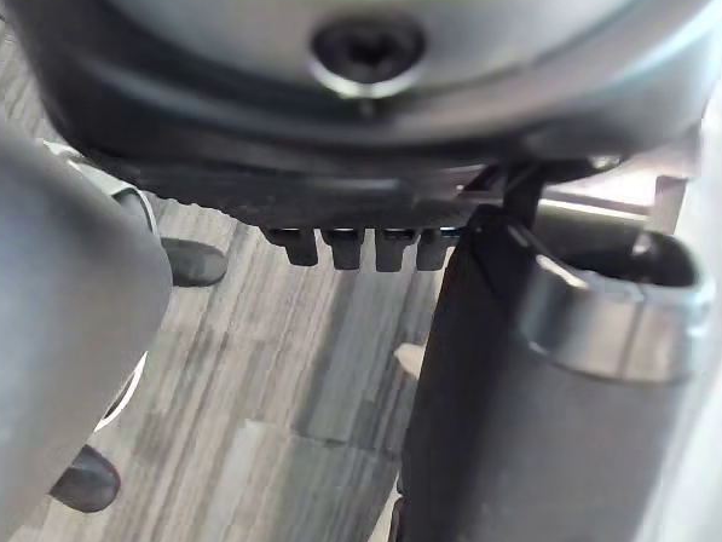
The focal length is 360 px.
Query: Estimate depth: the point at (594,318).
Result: ~4.6 centimetres
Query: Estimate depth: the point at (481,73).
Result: ~4.5 centimetres
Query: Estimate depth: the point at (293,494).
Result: ~62.1 centimetres
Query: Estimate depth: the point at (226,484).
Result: ~62.5 centimetres
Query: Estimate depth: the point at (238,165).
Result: ~5.8 centimetres
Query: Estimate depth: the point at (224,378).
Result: ~62.2 centimetres
